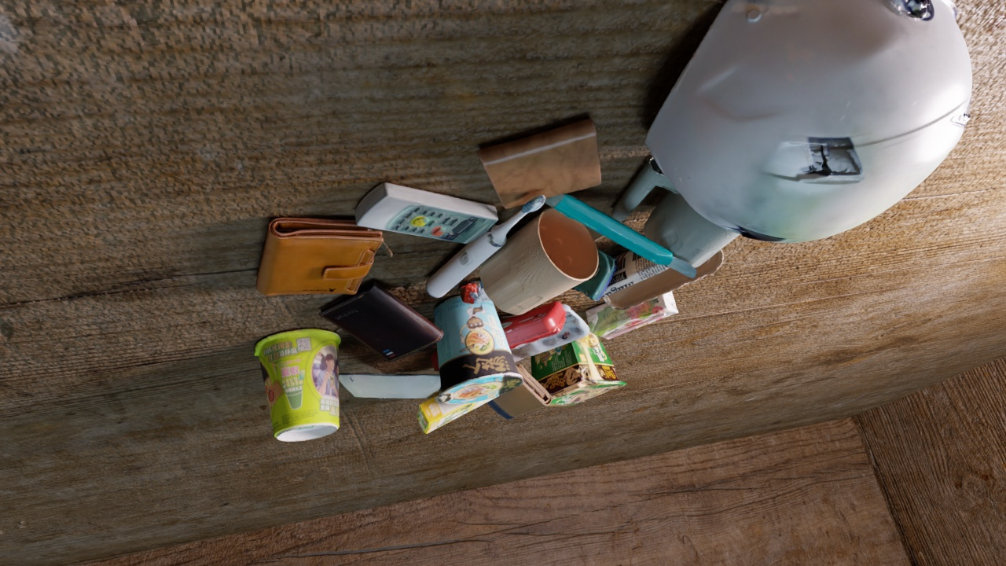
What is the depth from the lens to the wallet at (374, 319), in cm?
87.3
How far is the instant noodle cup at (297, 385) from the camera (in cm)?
93.1
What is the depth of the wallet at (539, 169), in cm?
65.6
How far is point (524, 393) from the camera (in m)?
1.09
